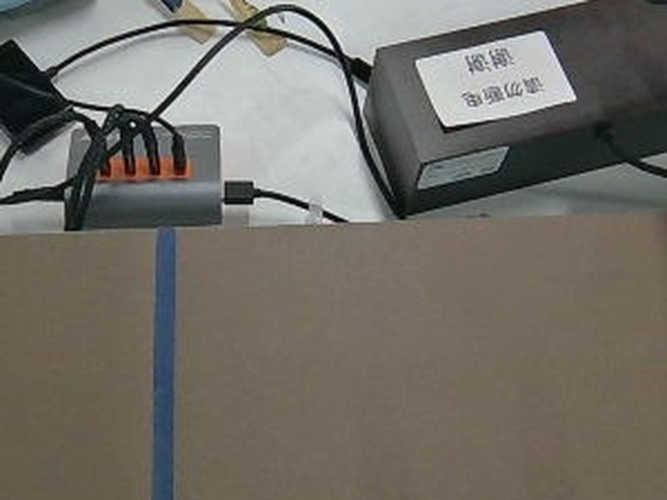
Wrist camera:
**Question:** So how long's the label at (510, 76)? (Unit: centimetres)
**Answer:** about 7.8 cm

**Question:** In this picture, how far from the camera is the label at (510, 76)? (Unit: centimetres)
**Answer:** about 58.7 cm

